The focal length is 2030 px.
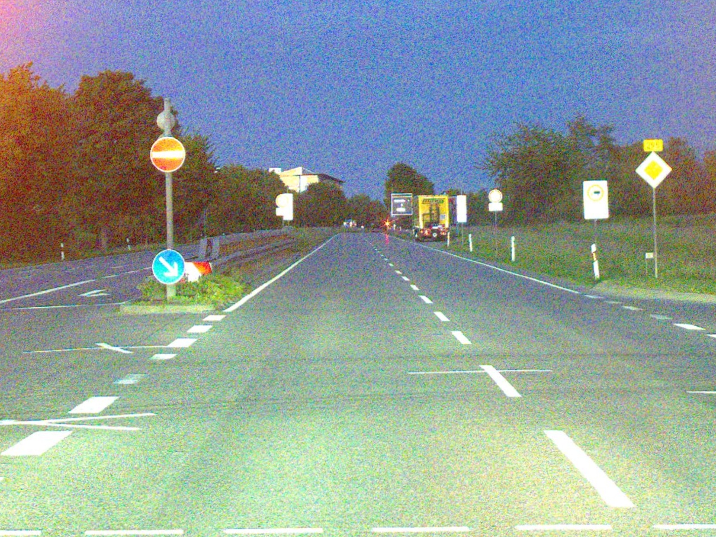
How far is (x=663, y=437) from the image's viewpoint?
577 inches

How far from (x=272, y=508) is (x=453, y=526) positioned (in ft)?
3.51

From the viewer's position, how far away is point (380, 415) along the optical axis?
53.2ft

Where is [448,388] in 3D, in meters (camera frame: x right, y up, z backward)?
(0.84, -1.11, -18.82)

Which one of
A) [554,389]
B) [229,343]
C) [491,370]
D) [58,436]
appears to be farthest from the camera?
[229,343]

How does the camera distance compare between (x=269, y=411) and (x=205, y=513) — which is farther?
(x=269, y=411)

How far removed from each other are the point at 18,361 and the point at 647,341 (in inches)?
329

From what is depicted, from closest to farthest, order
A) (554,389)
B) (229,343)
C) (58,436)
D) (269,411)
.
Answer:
(58,436) < (269,411) < (554,389) < (229,343)

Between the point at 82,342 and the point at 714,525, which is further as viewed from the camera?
the point at 82,342

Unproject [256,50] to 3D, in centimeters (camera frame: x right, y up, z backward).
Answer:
(-177, 375, -3509)

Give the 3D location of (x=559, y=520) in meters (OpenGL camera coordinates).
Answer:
(1.04, -1.29, -10.47)

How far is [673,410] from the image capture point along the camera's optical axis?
1665 centimetres

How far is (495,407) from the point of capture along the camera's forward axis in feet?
55.3

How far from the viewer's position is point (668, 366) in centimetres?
2184

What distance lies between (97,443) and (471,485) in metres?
3.39

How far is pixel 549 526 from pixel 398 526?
0.76 metres

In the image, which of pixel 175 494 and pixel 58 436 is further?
pixel 58 436

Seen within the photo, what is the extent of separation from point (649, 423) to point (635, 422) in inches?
4.1

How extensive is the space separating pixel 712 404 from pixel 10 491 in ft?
24.7

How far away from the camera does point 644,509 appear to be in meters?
10.8

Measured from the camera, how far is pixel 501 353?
2375 centimetres

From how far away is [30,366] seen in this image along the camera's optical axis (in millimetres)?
21810

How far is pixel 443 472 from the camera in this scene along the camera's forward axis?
12441 millimetres
